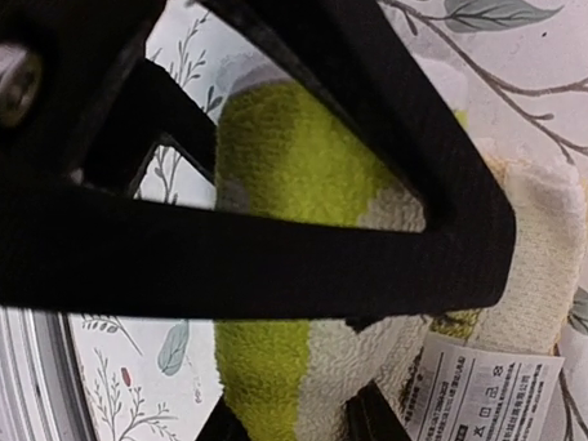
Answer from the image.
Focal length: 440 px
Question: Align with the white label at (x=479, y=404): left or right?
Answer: right

